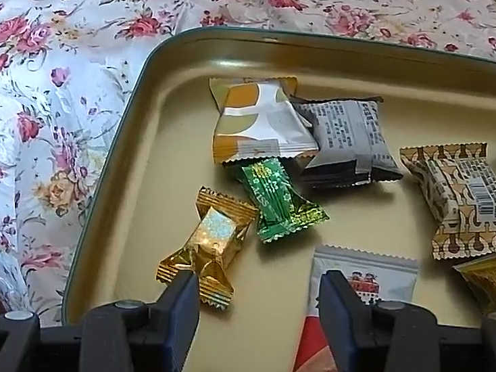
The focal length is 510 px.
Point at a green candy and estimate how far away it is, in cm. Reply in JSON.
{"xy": [279, 197], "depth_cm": 23.6}
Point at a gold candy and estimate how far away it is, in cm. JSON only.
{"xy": [211, 248], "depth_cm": 21.3}
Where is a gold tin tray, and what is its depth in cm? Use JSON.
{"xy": [188, 62], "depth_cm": 29.5}
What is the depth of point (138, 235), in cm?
23.3
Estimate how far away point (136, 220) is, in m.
0.239
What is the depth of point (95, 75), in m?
0.306
